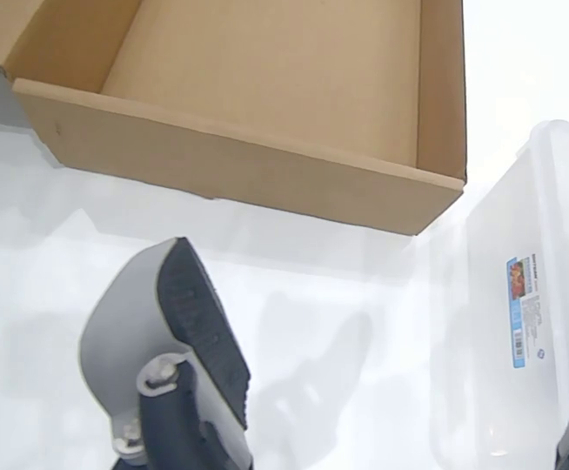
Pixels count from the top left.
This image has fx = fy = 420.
Input: Estimate depth: the spot at pixel column 558, row 157. Use inches. Reply in plain English.
Output: 8.5 inches or so.
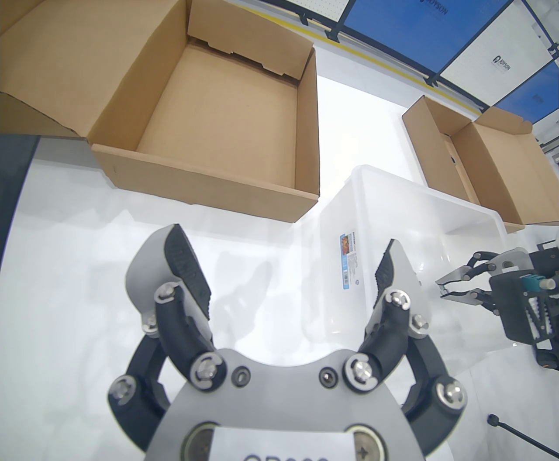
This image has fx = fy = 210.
Input: Estimate depth: the spot at pixel column 302, row 25. Use inches. Reply in plain English.
Output: 65.6 inches or so.
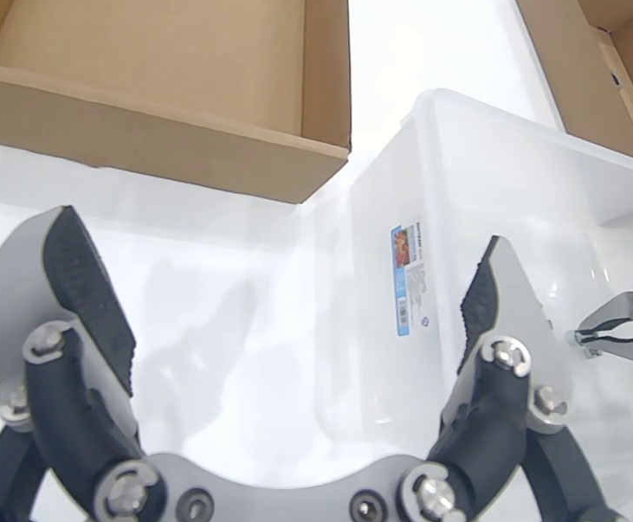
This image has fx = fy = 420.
Input: Estimate depth: the spot at pixel column 362, row 304. Use inches. Reply in plain English.
Output: 10.8 inches or so.
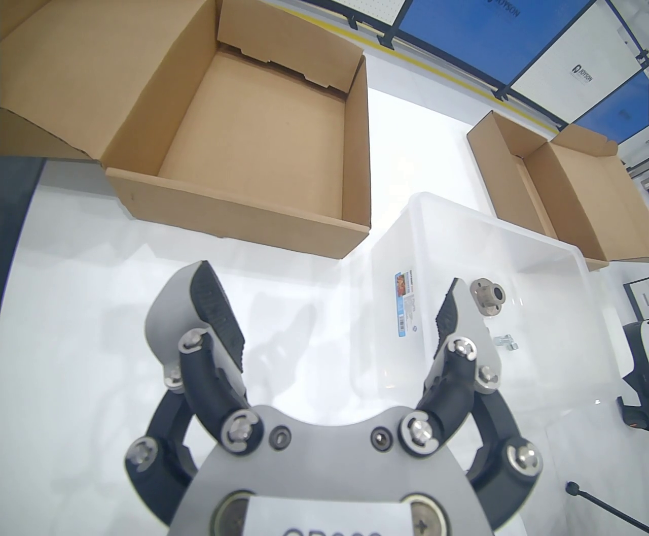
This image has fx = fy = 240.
Input: Estimate depth: the spot at pixel column 471, row 252. Use inches. Reply in plain English.
Output: 12.9 inches or so.
